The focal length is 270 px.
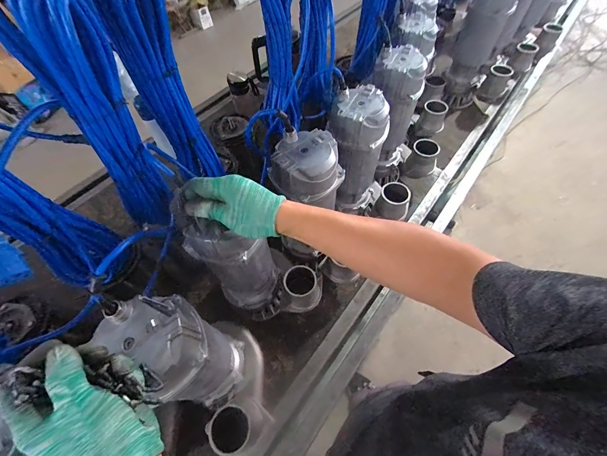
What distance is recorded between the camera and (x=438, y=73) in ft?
3.703

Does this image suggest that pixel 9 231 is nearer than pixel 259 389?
Yes

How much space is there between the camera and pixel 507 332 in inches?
10.51

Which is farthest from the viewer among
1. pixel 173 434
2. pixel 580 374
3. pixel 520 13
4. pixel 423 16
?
pixel 520 13

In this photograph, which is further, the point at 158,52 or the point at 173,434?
the point at 173,434

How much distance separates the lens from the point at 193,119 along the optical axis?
43.0cm

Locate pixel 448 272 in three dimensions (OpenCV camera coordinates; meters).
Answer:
(0.186, 0.056, 0.351)

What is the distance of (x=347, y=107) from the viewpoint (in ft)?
1.824

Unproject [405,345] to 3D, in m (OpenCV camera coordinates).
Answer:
(0.515, 0.596, 1.388)

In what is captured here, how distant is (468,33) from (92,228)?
1.331 m

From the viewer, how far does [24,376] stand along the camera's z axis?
24.5 cm

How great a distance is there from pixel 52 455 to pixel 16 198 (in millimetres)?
255

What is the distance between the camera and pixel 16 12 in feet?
0.716

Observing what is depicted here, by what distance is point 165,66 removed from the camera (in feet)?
1.149

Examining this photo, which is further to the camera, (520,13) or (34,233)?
(520,13)

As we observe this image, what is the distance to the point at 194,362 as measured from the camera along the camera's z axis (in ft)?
1.196

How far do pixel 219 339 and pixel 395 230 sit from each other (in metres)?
0.351

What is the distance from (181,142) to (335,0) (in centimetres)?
151.3

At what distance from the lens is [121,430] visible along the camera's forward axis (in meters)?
0.239

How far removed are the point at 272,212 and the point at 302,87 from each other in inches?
15.62

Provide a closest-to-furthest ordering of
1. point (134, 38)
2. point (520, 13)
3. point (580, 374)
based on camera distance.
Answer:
point (580, 374)
point (134, 38)
point (520, 13)

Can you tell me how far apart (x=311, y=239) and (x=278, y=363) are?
42.1cm

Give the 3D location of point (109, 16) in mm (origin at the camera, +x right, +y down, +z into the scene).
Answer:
(-202, -220, 286)
